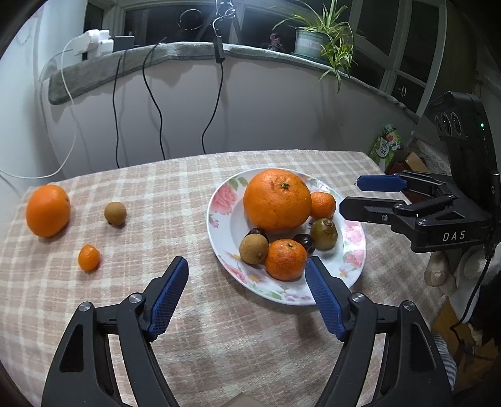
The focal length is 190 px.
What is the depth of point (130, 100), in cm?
32.5
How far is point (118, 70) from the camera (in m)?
0.250
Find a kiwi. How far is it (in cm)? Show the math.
Pixel: (253, 249)
Endpoints: (250, 264), (256, 233)
Apparent size = √((256 − 250)² + (264 − 233)²) = 32 px
Physical size ≈ 2.7 cm
Distance from the camera = focal length × physical size ÷ apparent size = 190 × 2.7 ÷ 32 = 16.0 cm
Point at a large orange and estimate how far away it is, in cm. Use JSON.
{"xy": [277, 198], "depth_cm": 17.7}
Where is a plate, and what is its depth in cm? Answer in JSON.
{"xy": [228, 224], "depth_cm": 19.6}
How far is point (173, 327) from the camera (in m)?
0.132
